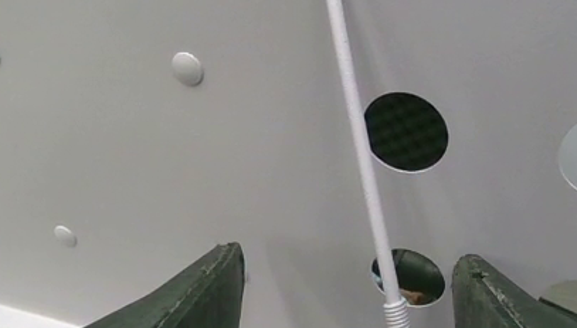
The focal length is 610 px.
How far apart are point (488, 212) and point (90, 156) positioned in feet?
0.36

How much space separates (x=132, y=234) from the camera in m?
0.19

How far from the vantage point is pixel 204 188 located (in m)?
0.17

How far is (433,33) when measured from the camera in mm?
118

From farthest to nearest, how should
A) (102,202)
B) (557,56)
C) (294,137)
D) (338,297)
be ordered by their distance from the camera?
(102,202)
(338,297)
(294,137)
(557,56)

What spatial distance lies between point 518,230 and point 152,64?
0.308 ft

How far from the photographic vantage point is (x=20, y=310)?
23.4 centimetres

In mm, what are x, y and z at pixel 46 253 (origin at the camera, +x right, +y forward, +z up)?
(-79, 211, -30)

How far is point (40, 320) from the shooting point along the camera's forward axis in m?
0.23

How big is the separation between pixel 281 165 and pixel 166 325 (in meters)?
0.06

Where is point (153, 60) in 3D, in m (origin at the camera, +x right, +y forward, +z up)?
(-0.032, 0.152, 0.025)

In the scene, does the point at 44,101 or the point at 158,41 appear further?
the point at 44,101

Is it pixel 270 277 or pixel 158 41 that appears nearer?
pixel 158 41

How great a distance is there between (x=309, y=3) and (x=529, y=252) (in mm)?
72

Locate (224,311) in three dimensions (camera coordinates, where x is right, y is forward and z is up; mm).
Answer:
(-13, 131, -31)

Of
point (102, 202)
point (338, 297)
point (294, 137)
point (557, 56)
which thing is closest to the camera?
point (557, 56)

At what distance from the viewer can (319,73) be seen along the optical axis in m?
0.13

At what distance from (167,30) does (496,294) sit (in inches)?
3.66

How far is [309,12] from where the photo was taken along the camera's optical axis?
0.13 m

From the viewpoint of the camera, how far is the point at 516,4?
0.354 ft

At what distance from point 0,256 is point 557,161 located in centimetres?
18.8

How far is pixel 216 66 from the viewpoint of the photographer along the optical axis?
145mm

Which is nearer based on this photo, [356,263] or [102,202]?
[356,263]
